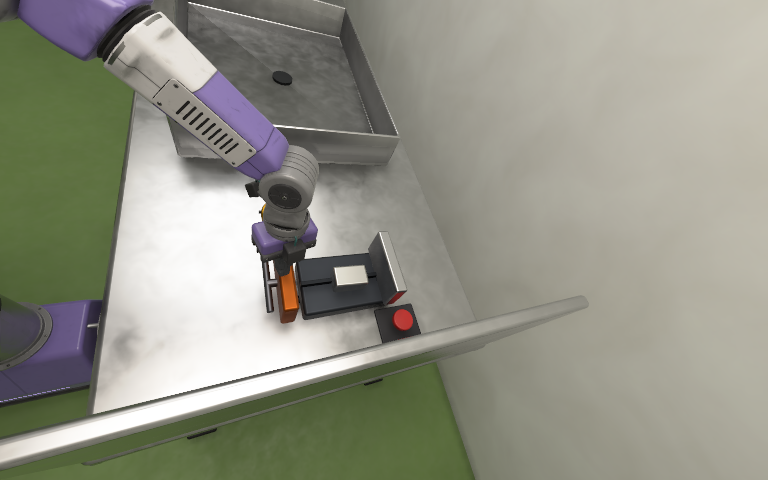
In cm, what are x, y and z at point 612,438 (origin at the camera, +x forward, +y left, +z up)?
(84.7, -65.9, -57.2)

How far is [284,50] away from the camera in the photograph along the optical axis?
1170 mm

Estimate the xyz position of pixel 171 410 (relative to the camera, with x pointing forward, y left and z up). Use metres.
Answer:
(0.271, 0.196, -0.157)

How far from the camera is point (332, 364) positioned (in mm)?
338

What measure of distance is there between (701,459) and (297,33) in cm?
187.8

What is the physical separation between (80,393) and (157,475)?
1.380 ft

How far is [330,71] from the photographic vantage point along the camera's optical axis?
1.21 meters

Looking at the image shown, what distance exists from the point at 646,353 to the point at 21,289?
218.7 centimetres

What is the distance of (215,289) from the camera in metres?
0.64

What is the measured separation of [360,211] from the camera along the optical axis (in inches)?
35.24

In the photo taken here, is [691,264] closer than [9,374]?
Yes

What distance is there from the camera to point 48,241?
4.264 ft

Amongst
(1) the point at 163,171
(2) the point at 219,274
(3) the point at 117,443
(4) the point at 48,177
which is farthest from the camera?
(4) the point at 48,177

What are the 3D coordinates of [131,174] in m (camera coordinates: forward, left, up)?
(0.709, 0.610, 0.158)

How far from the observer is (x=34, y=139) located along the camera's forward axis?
4.925 ft

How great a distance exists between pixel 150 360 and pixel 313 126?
788mm

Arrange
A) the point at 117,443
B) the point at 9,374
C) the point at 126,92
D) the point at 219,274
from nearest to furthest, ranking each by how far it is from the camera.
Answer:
the point at 117,443
the point at 219,274
the point at 9,374
the point at 126,92

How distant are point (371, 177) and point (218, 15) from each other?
905mm

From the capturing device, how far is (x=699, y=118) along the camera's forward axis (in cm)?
64.4

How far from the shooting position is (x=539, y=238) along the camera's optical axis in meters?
1.01

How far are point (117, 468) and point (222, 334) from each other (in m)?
0.96

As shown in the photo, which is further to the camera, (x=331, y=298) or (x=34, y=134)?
(x=34, y=134)

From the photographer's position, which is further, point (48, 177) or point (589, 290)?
point (48, 177)
